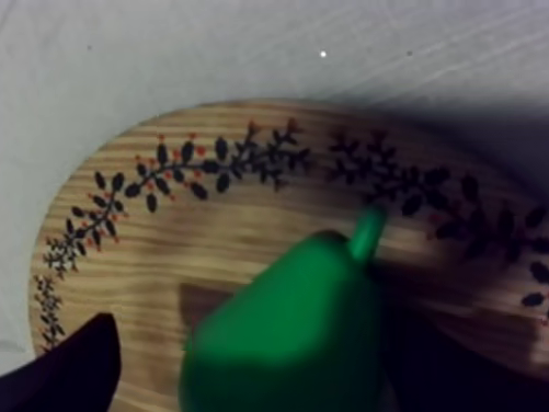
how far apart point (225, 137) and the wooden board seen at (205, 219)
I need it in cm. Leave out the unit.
3.5
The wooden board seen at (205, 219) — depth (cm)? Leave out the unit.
16.3
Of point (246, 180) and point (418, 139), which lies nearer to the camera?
point (418, 139)
